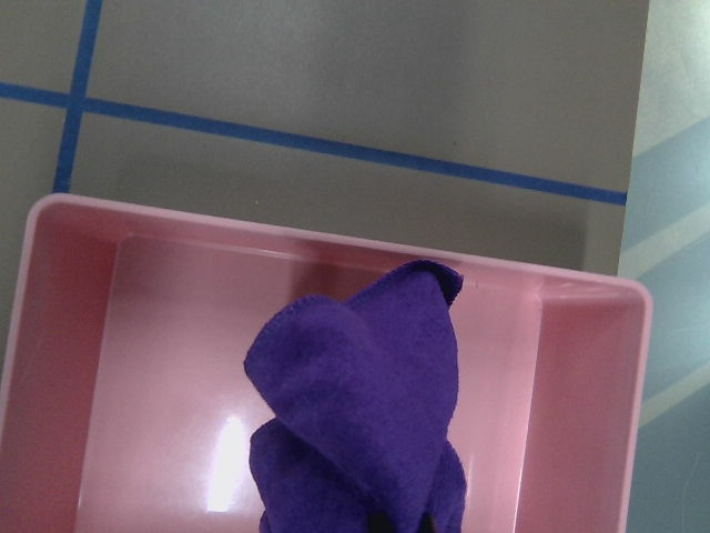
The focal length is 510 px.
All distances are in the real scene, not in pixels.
### Length of the straight line joining the spot at 27,190 and the spot at 244,516?
26.1 cm

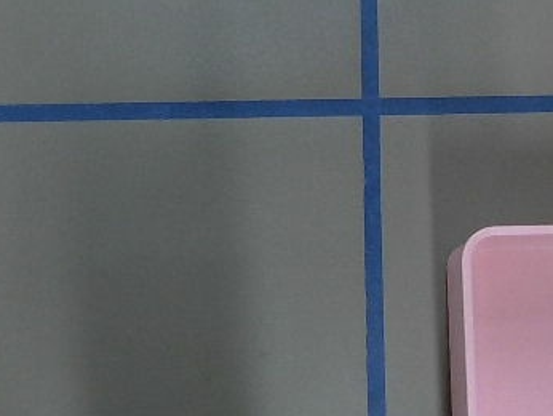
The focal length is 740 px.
### Length of the straight line joining the spot at 240,108 and the spot at 488,224?
15.7 cm

